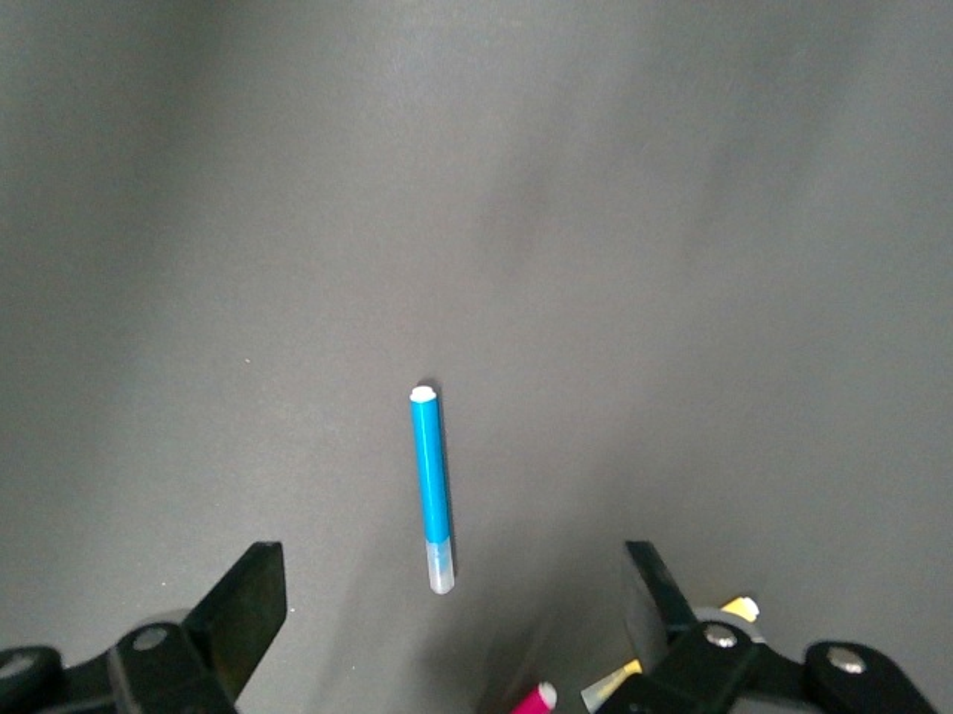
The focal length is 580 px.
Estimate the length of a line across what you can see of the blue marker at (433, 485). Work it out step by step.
Physical size ≈ 13.3 cm
Edges: (422, 385), (445, 592)
Apparent size = √((445 − 422)² + (592 − 385)²) = 208 px
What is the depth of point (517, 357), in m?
0.346
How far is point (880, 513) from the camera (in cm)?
37.8
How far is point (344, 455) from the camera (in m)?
0.353
